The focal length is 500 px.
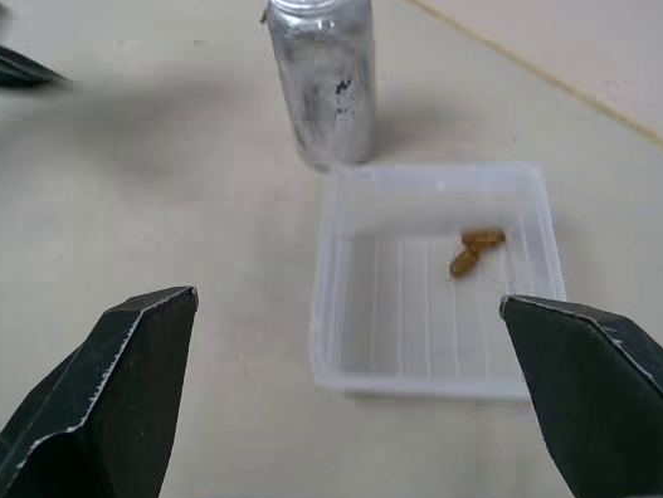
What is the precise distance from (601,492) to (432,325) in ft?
0.580

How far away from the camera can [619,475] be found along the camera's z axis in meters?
0.070

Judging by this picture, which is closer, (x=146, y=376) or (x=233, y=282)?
(x=146, y=376)

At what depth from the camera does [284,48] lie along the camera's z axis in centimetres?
25.4

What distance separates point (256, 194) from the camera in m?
0.309

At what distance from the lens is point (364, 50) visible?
0.260m

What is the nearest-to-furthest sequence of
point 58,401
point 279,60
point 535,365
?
point 58,401, point 535,365, point 279,60

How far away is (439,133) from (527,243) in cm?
9.9

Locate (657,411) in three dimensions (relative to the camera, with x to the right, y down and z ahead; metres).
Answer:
(0.041, 0.021, 0.064)

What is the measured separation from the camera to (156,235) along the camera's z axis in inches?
11.59

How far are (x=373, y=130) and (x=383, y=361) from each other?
14.2cm

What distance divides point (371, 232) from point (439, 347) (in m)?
0.077

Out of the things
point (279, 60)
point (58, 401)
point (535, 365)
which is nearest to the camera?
point (58, 401)

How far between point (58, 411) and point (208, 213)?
0.252 m

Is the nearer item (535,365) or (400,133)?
(535,365)

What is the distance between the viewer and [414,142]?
0.322 meters

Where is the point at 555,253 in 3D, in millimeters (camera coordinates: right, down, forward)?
(107, 2, 242)

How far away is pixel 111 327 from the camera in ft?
0.233

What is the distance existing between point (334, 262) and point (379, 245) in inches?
1.08

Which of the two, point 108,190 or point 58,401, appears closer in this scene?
point 58,401

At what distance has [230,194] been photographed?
31.0cm

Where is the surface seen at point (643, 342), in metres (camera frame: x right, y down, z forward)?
(0.045, 0.014, 0.073)

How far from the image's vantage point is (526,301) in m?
0.098
